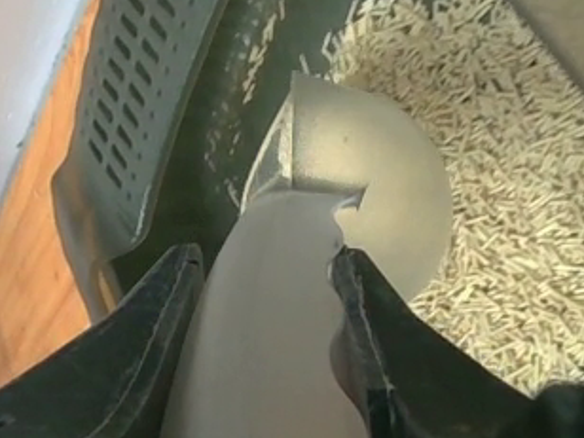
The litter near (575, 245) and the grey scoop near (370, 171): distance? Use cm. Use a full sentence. Going straight from the litter near (575, 245) to the grey scoop near (370, 171) covers 9.2 cm.
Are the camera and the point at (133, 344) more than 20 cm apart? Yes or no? No.
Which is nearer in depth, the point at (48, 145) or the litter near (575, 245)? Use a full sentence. Between the point at (48, 145) and the litter near (575, 245), the lens is nearest to the litter near (575, 245).
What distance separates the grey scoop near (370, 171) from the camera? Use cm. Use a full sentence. The camera depth at the grey scoop near (370, 171) is 18.0 cm.
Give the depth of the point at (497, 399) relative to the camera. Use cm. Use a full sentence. Looking through the camera, the point at (497, 399) is about 8.3 cm away.
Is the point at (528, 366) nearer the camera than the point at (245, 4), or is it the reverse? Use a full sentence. Comparing the point at (528, 366) with the point at (245, 4), the nearer to the camera is the point at (528, 366).
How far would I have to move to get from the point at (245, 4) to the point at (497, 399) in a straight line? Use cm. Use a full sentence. distance from the point at (245, 4) to the point at (497, 399) is roughly 25.8 cm
